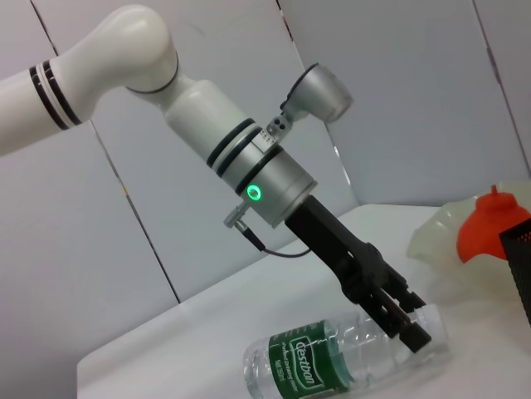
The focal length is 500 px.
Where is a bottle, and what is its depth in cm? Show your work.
Location: (327, 357)
Edges: (244, 379), (444, 327)
Size in pixels = sqrt((444 - 244)^2 + (379 - 327)^2) = 207 px
Actual size: about 17.8 cm
Distance from the camera = focal length * actual size / size in pixels = 500 * 17.8 / 207 = 43.0 cm
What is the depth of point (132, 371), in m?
0.685
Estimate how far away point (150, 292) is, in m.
0.875
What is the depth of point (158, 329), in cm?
80.4
